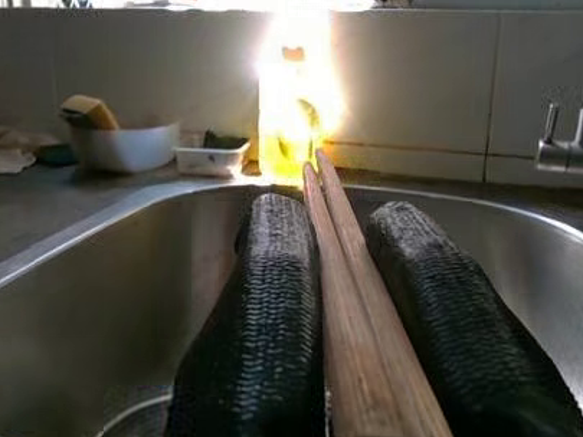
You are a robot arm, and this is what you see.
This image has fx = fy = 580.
> Need depth of the spot at (114, 204) from the camera.
a) 22.8 in b) 101.9 in c) 48.2 in
a)
> What is the depth value of the spot at (438, 368)?
a) 0.8 in b) 4.5 in c) 2.5 in d) 1.4 in
c)
> Say how far the spot at (290, 213) is from the spot at (336, 355).
a) 0.6 in b) 0.3 in c) 1.3 in d) 0.1 in
c)
